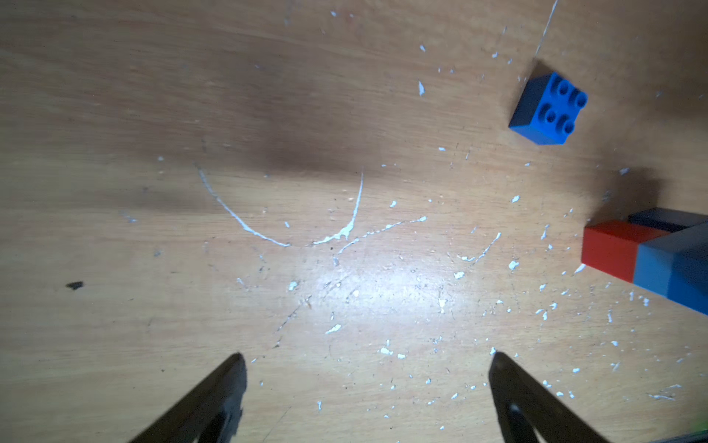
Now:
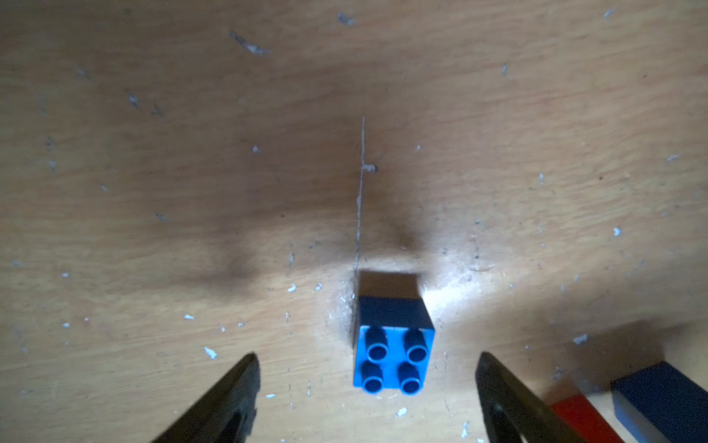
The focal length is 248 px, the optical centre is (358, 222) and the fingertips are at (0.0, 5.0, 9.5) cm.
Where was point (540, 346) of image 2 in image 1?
[604, 168]
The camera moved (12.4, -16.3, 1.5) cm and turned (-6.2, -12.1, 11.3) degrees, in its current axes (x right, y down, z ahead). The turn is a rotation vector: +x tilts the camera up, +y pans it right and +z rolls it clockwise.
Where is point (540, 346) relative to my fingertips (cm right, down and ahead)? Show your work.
Same point in image 1: (604, 168)
Lens distortion: small
Without the rotation = (604, 168) rotated by (6.2, 12.1, -11.3) degrees = (729, 47)
Shift in y = 47 − 346 = -299 px
Pixels from centre = 47 − 222 = -175 px
Depth = (focal length × move down − pixels from centre × move ahead) ÷ shift = (248 × (-16.3) − (-175) × 1.5) ÷ (-299) = (-4042.4 − (-262.5)) ÷ (-299) = -3779.9 ÷ (-299) = 12.6 cm
Right of the camera ≈ 9.3 cm
Down from the camera ≈ 5.9 cm
From the fingertips = (right, down, depth) − fingertips = (9.3, 5.9, 12.6) − (0.0, 5.0, 9.5) = (9.3, 0.9, 3.1) cm
If I closed now, would that point be between the fingertips? no
